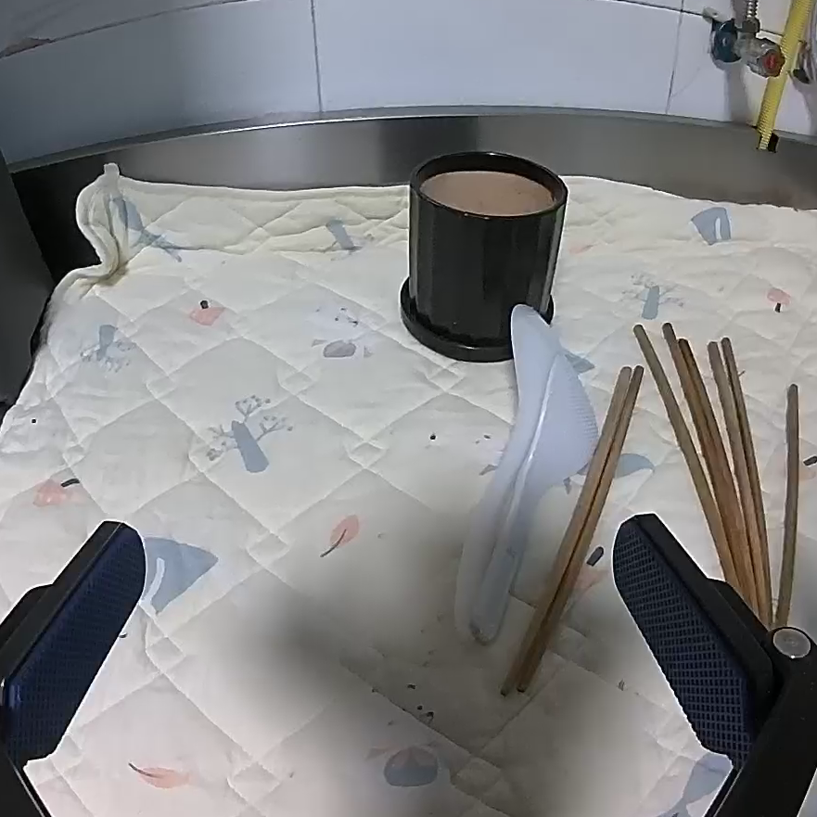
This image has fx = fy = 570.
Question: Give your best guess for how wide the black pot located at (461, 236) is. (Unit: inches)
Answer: Close to 3.7 inches.

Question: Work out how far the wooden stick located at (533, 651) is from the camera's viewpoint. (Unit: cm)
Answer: Somewhere near 23.7 centimeters.

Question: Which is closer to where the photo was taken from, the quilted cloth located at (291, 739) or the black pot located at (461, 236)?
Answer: The quilted cloth is closest.

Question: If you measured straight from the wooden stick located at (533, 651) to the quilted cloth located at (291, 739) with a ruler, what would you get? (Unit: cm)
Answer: Close to 11.9 centimeters.

